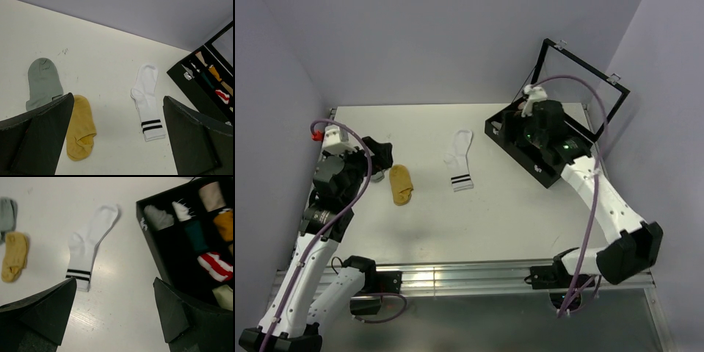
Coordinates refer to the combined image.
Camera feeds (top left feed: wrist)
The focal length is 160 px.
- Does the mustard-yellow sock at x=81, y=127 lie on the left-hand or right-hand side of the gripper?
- I'd say left.
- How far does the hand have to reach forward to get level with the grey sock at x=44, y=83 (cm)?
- The grey sock at x=44, y=83: 17.8 centimetres.
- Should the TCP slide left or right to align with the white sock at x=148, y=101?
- Right, I think.
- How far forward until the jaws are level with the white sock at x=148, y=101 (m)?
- About 0.208 metres, forward only.
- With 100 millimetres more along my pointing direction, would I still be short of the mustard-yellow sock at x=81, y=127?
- no
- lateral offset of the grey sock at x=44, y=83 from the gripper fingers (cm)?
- Should be 21.4 centimetres to the left.
